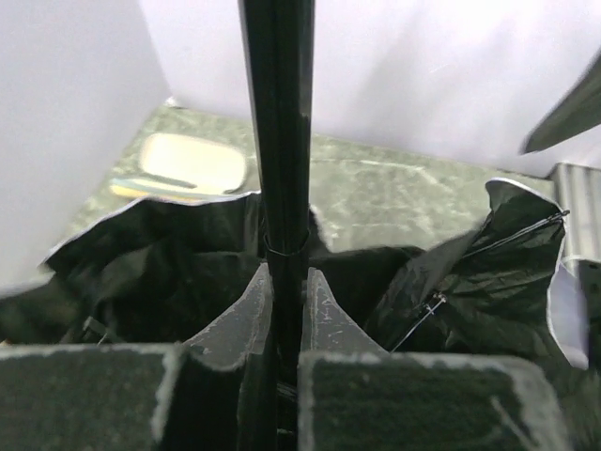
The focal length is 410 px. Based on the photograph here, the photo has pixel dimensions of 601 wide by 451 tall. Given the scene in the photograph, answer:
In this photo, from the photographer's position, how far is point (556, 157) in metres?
0.656

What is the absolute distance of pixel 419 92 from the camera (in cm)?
62.8

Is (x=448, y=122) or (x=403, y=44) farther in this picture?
(x=448, y=122)

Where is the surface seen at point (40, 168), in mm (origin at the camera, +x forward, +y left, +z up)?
(543, 342, 75)

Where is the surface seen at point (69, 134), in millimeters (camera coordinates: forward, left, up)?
(575, 324, 127)

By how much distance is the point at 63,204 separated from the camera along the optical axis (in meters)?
0.595

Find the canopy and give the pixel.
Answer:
(480, 272)

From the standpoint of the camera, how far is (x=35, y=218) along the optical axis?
0.552 m

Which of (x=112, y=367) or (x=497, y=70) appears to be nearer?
(x=112, y=367)

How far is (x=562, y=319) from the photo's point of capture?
0.498m

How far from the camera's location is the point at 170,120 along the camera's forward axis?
0.738 metres

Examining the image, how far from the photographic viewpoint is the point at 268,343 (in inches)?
3.23

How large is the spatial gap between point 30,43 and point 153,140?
21.9 centimetres

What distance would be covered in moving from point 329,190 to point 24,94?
41.8 centimetres

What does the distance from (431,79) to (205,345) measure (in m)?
0.619

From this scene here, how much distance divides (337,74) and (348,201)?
0.672ft

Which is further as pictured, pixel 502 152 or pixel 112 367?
pixel 502 152

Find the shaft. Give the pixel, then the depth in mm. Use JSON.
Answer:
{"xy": [285, 188], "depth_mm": 75}

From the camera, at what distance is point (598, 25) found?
484 mm
